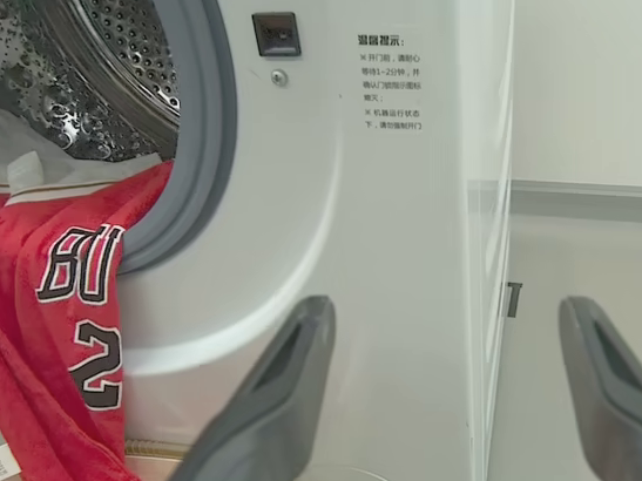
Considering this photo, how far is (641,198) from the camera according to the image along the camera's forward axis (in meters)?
0.954

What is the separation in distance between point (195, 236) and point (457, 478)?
256 mm

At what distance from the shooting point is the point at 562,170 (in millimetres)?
886

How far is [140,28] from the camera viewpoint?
71.1 centimetres

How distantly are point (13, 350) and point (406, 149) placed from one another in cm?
31.9

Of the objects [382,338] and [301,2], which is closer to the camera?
[301,2]

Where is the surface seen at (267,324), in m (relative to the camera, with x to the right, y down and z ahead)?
(-0.034, 0.054, 0.377)

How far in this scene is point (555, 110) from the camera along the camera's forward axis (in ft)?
2.736

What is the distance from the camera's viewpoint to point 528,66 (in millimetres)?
810

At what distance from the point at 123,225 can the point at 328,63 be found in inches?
7.59

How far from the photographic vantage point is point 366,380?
0.384 m

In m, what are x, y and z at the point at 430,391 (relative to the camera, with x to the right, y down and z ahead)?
(0.071, 0.100, 0.373)

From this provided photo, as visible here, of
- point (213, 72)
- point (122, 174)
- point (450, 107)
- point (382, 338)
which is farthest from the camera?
point (122, 174)

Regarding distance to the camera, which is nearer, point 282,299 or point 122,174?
point 282,299

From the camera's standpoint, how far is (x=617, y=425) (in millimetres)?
70

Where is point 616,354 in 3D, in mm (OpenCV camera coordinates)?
(44, 17, 81)

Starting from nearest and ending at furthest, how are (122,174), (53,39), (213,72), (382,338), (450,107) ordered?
1. (450,107)
2. (213,72)
3. (382,338)
4. (122,174)
5. (53,39)

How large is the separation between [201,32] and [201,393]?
256 mm

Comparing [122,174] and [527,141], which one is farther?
[527,141]

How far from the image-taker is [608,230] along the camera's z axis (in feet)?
2.923

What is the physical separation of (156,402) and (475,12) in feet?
1.176

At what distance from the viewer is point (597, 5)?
0.727 m

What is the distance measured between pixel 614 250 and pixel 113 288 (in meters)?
0.737
